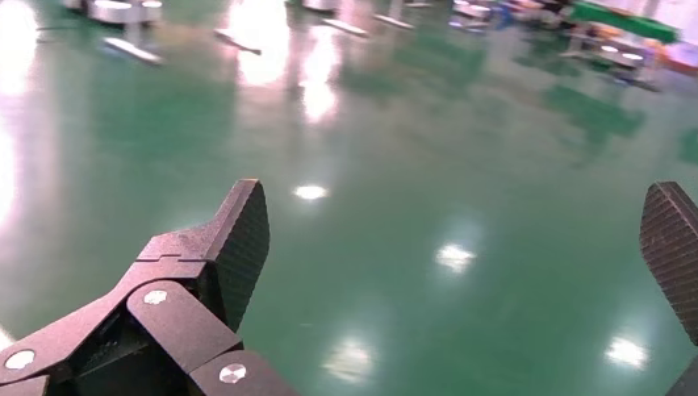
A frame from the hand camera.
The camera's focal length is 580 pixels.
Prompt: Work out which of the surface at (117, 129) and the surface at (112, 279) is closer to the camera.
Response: the surface at (112, 279)

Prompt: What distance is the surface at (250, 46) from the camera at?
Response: 4.34 m

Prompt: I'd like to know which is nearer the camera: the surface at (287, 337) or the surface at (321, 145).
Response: the surface at (287, 337)

